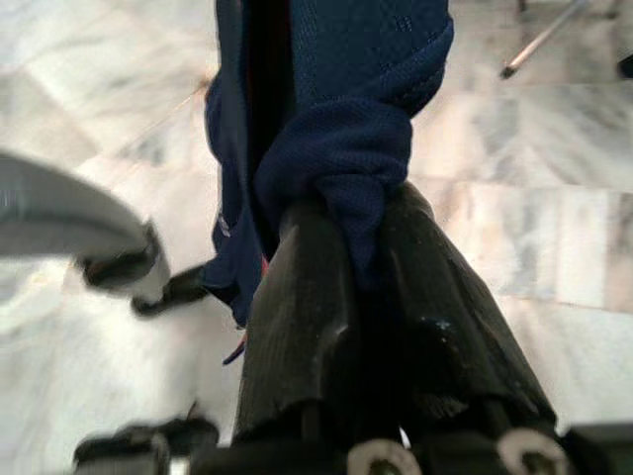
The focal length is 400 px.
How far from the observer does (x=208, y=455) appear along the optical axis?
68 mm

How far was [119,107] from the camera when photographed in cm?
94.1

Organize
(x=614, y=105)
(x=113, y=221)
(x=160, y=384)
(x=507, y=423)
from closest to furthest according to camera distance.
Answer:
(x=507, y=423) → (x=113, y=221) → (x=160, y=384) → (x=614, y=105)

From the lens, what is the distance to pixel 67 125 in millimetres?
925

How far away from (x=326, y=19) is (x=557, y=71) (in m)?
1.177

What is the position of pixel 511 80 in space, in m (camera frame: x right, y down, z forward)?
(0.498, -0.388, 1.010)

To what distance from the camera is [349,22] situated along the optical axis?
75mm

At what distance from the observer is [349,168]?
0.233 ft

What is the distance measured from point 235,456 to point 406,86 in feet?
0.238

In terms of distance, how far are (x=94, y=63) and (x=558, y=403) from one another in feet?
4.146

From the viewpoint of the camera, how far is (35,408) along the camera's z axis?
28.31 inches

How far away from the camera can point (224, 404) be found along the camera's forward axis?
2.405ft

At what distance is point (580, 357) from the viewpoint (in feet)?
2.497

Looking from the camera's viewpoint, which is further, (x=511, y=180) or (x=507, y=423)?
(x=511, y=180)

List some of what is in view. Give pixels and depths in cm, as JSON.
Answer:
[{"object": "navy cloth", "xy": [342, 149], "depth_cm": 7.2}]

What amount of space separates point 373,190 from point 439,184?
0.905 m

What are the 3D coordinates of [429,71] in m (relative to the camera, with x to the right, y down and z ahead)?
(0.021, -0.030, 0.075)

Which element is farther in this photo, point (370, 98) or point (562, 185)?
point (562, 185)
